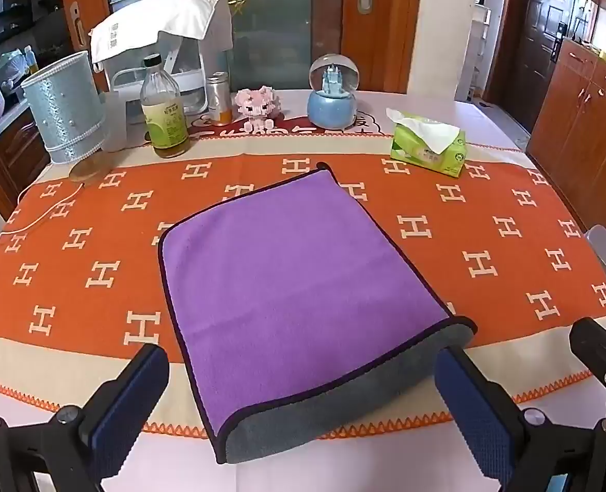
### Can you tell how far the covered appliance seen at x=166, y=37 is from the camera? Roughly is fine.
Roughly 0.52 m from the viewpoint.

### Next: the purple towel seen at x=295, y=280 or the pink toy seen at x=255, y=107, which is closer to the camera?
The purple towel, I think.

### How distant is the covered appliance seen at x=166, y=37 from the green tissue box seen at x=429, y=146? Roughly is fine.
Around 0.56 m, point to point.

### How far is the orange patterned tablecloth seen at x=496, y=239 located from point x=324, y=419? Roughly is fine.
Looks like 0.37 m.

